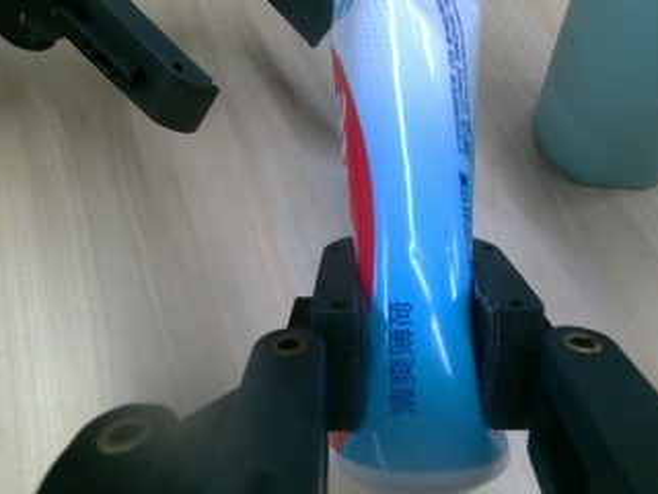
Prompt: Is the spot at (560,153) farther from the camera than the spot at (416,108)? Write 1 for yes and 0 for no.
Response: 1

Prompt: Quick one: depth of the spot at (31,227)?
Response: 22.1 cm.

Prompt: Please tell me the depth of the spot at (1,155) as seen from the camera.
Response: Its depth is about 24.1 cm.

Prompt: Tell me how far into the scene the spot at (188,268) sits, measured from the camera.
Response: I'd estimate 20.4 cm.

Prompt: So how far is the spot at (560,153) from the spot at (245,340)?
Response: approx 16.1 cm

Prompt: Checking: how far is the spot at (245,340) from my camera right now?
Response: Roughly 18.9 cm from the viewpoint.

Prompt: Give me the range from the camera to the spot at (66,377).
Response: Roughly 19.0 cm from the viewpoint.

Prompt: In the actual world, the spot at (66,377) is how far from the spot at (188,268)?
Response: They're about 6.3 cm apart.

